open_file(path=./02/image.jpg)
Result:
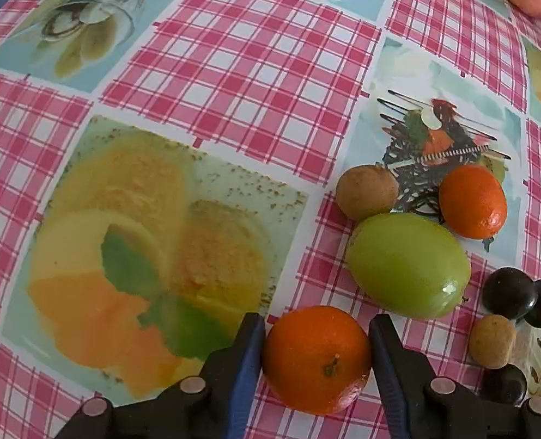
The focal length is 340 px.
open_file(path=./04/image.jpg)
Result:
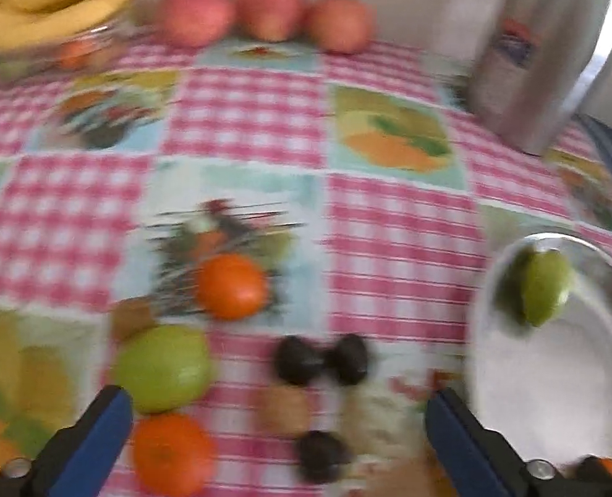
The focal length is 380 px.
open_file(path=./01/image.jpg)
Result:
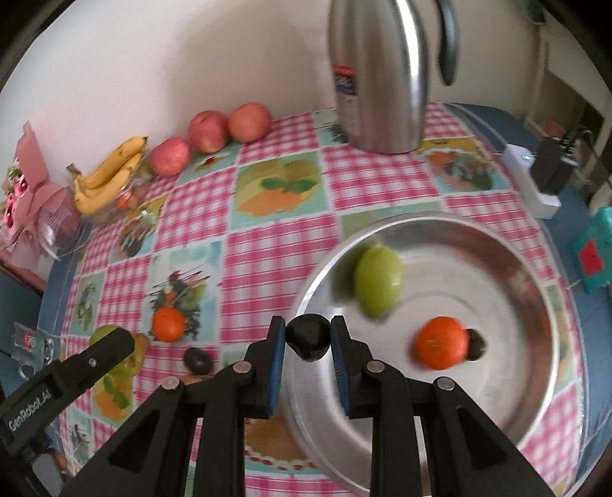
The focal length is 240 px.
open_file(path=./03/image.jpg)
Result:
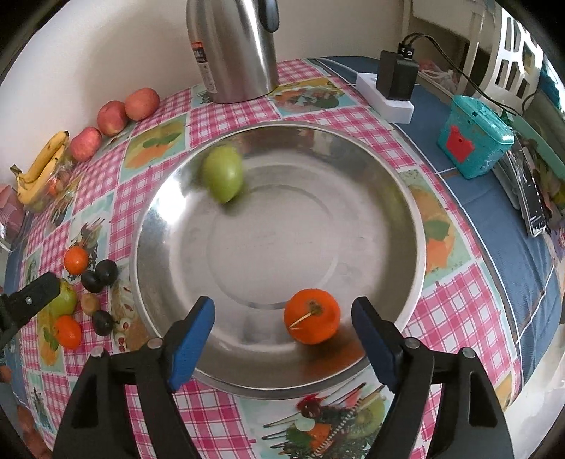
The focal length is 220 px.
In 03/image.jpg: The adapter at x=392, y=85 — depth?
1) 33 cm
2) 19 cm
2)
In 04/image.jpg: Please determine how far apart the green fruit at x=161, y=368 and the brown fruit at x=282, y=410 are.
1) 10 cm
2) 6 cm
2)
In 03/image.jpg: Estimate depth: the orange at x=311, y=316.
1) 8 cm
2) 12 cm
2)
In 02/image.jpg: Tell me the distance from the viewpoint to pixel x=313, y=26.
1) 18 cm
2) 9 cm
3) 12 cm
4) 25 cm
1)
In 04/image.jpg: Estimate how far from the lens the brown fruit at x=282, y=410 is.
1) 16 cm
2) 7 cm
1)
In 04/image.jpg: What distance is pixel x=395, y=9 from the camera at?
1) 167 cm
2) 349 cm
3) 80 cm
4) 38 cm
4)
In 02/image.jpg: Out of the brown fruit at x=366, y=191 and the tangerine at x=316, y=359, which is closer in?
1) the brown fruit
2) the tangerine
2)
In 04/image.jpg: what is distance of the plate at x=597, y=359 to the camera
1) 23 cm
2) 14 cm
1)
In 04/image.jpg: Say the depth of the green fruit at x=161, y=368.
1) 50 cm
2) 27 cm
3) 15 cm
3)
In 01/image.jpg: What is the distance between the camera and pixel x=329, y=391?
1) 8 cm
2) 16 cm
2)
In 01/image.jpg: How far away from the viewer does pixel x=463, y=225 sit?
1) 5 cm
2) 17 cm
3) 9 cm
2)
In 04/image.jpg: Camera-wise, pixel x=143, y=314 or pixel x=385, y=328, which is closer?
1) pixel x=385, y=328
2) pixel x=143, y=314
2)
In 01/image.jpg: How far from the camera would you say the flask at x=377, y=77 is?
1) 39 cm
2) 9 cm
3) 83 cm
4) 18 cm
4)
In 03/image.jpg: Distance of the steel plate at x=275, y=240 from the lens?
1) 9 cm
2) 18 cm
2)
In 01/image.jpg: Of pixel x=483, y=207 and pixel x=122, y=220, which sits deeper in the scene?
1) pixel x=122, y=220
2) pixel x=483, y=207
1)
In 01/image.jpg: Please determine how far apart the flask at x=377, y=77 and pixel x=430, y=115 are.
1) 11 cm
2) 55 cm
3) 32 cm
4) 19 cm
4)
